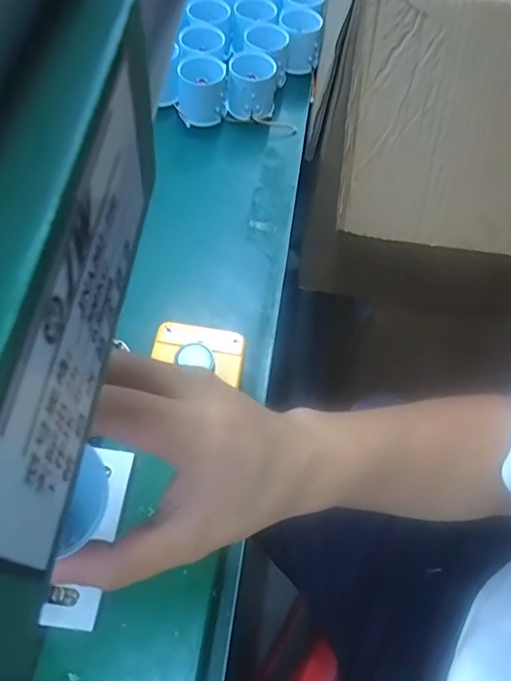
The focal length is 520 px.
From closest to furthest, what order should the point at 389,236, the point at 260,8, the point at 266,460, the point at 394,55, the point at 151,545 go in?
the point at 151,545
the point at 266,460
the point at 394,55
the point at 389,236
the point at 260,8

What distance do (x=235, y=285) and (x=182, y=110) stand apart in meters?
0.24

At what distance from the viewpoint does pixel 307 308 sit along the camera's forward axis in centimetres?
89.0

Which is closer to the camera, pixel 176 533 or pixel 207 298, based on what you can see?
pixel 176 533

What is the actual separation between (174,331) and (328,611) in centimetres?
36.7

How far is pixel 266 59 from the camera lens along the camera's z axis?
22.85 inches

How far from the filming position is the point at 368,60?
0.46 meters

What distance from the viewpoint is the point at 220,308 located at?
1.532ft

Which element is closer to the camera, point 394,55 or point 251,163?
point 394,55

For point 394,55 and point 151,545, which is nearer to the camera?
point 151,545

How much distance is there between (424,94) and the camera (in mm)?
452

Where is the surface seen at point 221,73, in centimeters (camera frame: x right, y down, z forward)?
(-3.7, -29.0, 56.7)

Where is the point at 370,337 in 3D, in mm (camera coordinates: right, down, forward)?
(196, -6, 886)

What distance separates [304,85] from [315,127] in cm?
8.9

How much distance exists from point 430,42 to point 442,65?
0.02 meters

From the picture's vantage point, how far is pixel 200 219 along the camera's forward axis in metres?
0.52

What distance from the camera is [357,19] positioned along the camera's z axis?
17.40 inches

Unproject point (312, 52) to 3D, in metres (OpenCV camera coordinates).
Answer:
(0.068, -0.339, 0.614)

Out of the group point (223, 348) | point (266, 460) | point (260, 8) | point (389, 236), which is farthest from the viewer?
point (260, 8)

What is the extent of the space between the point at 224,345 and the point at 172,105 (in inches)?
13.97

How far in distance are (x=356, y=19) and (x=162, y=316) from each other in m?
0.30

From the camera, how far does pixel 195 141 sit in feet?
1.86

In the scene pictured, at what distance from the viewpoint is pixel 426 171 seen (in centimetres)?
53.0
